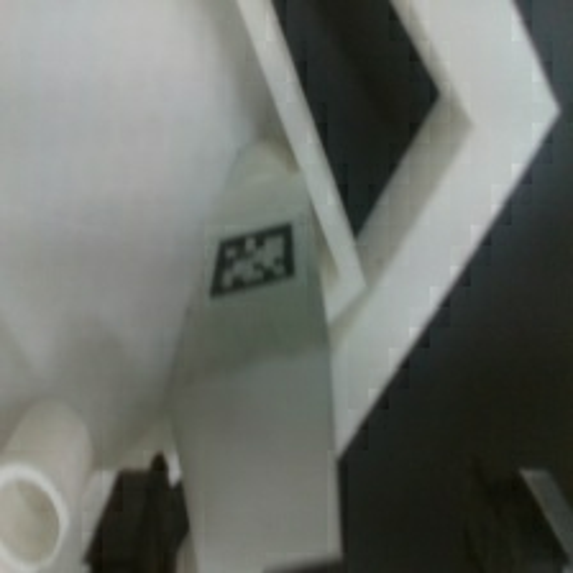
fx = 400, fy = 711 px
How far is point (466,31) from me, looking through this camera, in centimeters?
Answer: 12.3 cm from the camera.
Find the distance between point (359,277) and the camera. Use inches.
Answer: Somewhere near 5.7 in.
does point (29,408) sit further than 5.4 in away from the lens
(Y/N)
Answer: Y.
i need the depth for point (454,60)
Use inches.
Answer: Roughly 4.9 in from the viewpoint.
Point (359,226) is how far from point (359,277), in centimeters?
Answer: 2.3 cm or so.
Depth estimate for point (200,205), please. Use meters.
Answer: Depth: 0.159 m.
